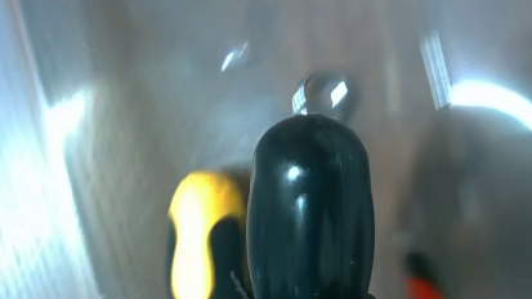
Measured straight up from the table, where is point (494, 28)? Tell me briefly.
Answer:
Measured up from the table, point (494, 28) is at 0 mm.
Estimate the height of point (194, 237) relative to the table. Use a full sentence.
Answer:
Relative to the table, the height of point (194, 237) is 26 mm.
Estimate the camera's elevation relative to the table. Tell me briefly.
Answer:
The lens's height over the table is 177 mm.
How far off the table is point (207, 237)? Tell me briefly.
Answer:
Point (207, 237) is 26 mm above the table.
